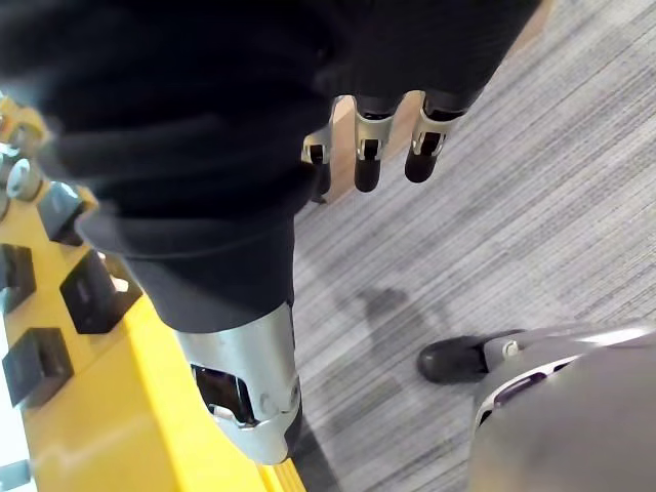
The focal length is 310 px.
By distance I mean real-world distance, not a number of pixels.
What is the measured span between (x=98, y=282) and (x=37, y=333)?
0.626 ft

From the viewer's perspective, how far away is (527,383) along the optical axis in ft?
0.681

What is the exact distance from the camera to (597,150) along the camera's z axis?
530mm

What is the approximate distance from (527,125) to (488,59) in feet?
2.068

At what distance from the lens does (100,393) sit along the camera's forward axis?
0.516 metres

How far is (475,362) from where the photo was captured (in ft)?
1.680

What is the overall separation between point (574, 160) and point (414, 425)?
0.534 metres

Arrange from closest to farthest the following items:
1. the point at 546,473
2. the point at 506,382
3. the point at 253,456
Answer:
the point at 253,456 → the point at 546,473 → the point at 506,382

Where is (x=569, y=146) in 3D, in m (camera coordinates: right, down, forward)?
(0.431, -0.193, 0.545)

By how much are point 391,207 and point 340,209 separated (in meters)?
0.106

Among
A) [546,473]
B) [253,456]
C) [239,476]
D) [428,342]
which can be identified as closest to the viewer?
[253,456]

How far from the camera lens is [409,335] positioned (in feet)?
1.882

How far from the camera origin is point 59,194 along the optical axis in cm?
56.9

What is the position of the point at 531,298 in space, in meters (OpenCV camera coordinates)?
(0.349, 0.069, 0.522)

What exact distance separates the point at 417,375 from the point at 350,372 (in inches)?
4.87

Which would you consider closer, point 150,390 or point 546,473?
point 546,473

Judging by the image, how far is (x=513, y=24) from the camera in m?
0.066

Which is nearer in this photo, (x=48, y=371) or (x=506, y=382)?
(x=506, y=382)

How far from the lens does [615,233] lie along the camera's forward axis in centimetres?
50.0

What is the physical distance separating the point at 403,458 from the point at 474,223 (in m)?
0.432

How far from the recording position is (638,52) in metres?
0.534

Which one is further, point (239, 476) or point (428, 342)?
point (428, 342)

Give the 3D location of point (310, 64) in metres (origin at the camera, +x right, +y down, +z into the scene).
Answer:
(-0.002, -0.031, 0.050)
